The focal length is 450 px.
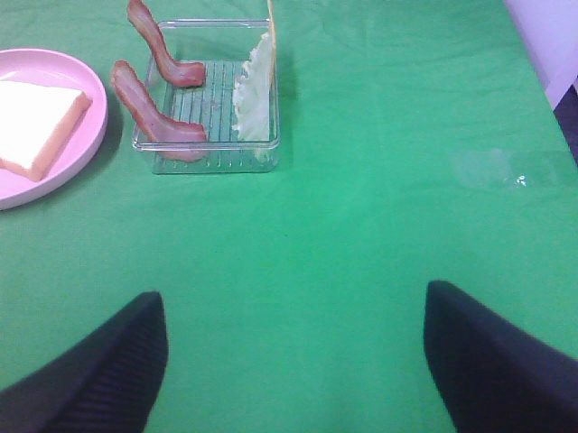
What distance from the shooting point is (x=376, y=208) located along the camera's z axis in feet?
1.401

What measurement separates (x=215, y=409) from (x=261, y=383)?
3.7cm

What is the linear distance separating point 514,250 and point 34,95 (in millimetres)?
481

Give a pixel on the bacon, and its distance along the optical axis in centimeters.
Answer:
[149,112], 42.8 centimeters

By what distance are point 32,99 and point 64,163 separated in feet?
0.250

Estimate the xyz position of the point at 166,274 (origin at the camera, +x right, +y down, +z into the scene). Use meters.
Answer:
(-0.103, 0.063, 0.383)

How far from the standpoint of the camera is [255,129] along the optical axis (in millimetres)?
414

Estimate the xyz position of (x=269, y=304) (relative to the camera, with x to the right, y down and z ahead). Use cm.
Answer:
(-1.6, 8.6, 37.1)

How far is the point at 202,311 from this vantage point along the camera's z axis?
36.6 centimetres

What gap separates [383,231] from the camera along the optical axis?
0.413m

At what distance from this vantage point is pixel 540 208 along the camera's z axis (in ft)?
1.419

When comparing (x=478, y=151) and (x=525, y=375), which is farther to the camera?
(x=478, y=151)

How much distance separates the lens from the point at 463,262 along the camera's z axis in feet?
1.302

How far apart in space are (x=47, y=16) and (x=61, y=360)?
61.7 centimetres

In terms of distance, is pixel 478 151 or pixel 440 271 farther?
pixel 478 151

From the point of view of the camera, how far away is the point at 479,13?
2.005 feet

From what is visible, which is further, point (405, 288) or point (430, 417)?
point (405, 288)

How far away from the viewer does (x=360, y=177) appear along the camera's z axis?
0.448m
